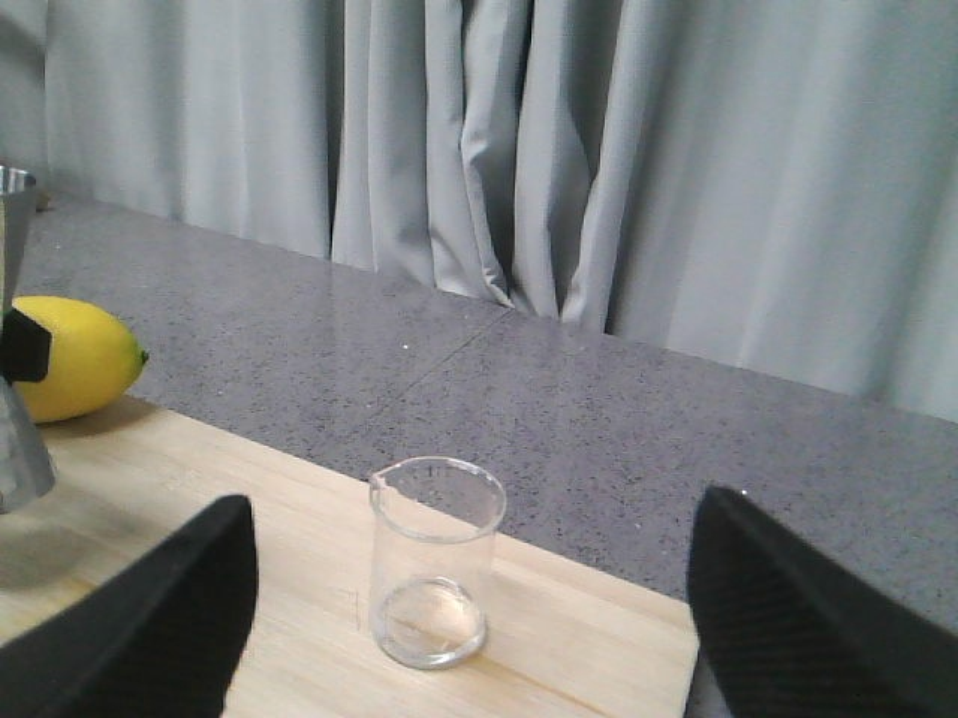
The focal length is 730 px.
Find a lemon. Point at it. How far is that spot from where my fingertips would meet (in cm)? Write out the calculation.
Where the fingertips would meet: pixel (488, 542), depth ≈ 11.7 cm
Lemon: pixel (98, 358), depth ≈ 36.8 cm
Ahead = object depth - fingertip depth = 36.8 - 11.7 = 25.1 cm
Right of the fingertips ≈ -19.3 cm
Down from the fingertips ≈ -2.4 cm
Total distance = sqrt(ahead^2 + right^2 + down^2) = sqrt(25.1^2 + (-19.3)^2 + (-2.4)^2) = 31.8 cm
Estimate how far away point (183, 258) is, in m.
0.698
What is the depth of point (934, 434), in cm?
52.7
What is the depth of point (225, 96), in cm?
74.9
